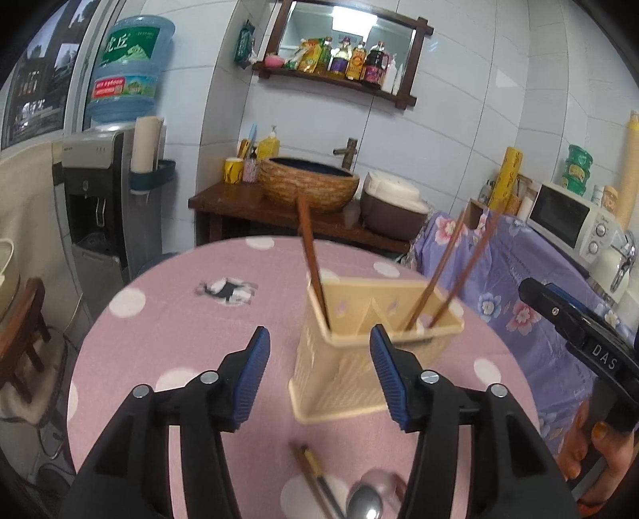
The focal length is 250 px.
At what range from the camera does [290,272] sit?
497 mm

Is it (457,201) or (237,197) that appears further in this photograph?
(457,201)

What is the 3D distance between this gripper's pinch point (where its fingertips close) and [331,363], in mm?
57

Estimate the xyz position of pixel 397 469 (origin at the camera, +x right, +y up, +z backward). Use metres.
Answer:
(0.087, -0.229, -0.197)

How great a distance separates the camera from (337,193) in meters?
0.808

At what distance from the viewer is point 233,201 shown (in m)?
0.787

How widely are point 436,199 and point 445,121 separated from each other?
1.432 ft

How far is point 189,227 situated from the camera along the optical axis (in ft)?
2.830

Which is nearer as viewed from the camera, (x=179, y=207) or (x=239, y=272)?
(x=239, y=272)

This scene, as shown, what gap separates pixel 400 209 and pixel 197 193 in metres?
0.722

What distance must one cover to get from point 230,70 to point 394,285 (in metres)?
0.981

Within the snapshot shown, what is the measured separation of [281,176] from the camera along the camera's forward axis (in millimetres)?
759

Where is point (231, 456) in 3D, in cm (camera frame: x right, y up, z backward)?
(-9.0, -19.0, -18.2)

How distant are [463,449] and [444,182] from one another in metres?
1.254

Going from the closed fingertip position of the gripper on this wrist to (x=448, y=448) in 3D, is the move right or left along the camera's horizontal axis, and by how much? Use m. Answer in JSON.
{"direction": "right", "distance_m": 0.033}

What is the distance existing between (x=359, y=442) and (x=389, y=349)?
0.214 metres

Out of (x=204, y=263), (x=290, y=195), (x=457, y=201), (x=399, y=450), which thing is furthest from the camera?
(x=457, y=201)

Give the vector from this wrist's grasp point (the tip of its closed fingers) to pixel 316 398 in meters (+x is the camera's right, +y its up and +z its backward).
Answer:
(-0.003, -0.088, -0.078)

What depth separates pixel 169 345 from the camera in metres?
0.274

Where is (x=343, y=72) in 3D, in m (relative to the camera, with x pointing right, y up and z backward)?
(0.102, 0.856, -0.819)

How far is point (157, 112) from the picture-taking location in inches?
24.34

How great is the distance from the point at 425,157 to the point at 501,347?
1004mm

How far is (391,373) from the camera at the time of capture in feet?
0.272

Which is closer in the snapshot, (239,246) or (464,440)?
(464,440)

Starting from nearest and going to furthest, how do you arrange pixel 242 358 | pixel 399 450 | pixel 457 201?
pixel 242 358 < pixel 399 450 < pixel 457 201

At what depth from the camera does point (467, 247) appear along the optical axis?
30.91 inches

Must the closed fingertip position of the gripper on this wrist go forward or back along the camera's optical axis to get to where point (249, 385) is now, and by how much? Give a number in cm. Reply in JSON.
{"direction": "back", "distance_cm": 4.9}
